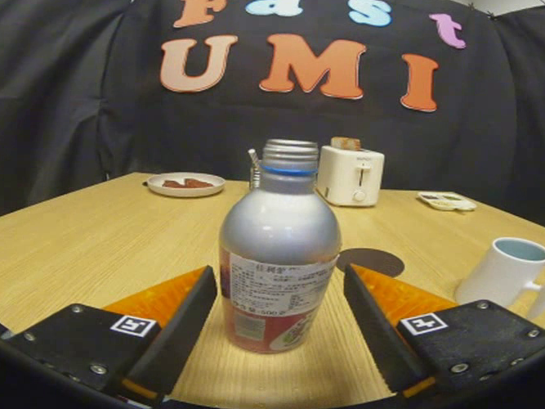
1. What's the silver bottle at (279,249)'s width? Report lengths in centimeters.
6.6 cm
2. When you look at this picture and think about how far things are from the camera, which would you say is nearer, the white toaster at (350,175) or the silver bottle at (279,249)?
the silver bottle
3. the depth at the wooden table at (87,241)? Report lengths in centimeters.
30.7 cm
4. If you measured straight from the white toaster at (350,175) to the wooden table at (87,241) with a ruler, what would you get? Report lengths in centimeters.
53.5 cm
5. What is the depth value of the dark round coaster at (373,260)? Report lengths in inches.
13.3 in
